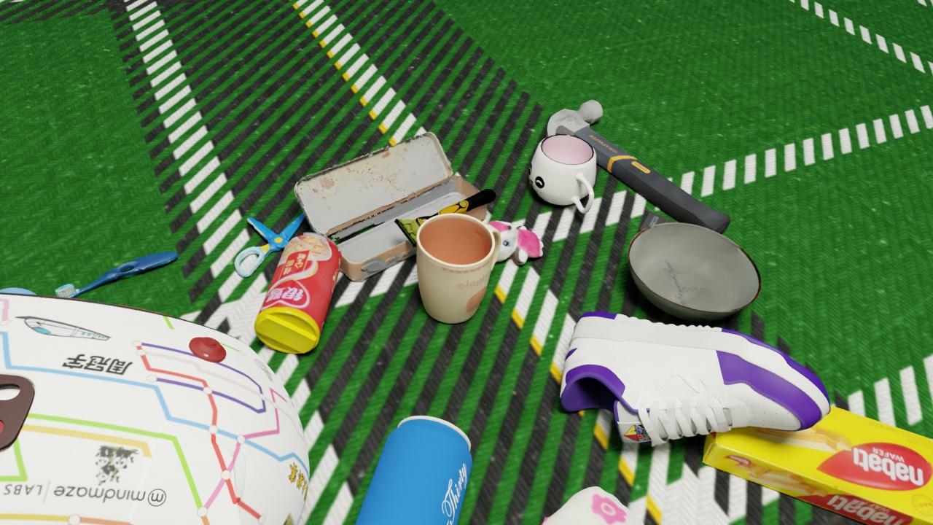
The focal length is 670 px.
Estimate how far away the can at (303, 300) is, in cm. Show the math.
Edges: (319, 234), (280, 351)
True span ≈ 13.3 cm
Apparent span = sqrt((319 - 280)^2 + (351 - 234)^2) = 123 px
Distance from the camera = focal length * true span / apparent span = 670 * 13.3 / 123 = 72.4 cm
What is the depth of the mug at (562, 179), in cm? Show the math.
Edges: (562, 134), (562, 205)
True span ≈ 9.5 cm
Apparent span = 205 - 134 = 71 px
Distance from the camera = focal length * true span / apparent span = 670 * 9.5 / 71 = 89.6 cm
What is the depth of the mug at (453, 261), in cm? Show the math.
Edges: (458, 213), (458, 323)
True span ≈ 12.2 cm
Apparent span = 323 - 213 = 110 px
Distance from the camera = focal length * true span / apparent span = 670 * 12.2 / 110 = 74.3 cm
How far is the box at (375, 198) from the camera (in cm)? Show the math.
Edges: (312, 230), (449, 161)
True span ≈ 19.4 cm
Apparent span = sqrt((449 - 312)^2 + (230 - 161)^2) = 153 px
Distance from the camera = focal length * true span / apparent span = 670 * 19.4 / 153 = 85.0 cm
